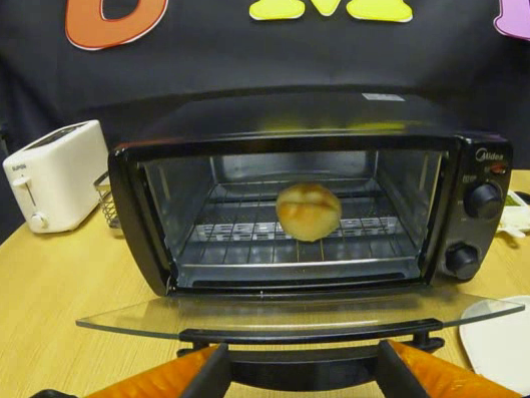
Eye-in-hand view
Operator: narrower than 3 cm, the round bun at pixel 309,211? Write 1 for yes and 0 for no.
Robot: 0
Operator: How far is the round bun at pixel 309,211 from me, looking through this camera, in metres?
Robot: Its depth is about 0.295 m.
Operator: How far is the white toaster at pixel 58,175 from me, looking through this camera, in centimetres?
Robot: That's 37.0 cm.
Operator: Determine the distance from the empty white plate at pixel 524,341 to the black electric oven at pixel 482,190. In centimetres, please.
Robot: 17.8 cm or so.
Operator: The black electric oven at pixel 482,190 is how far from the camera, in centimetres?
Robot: It's roughly 22.5 cm from the lens.
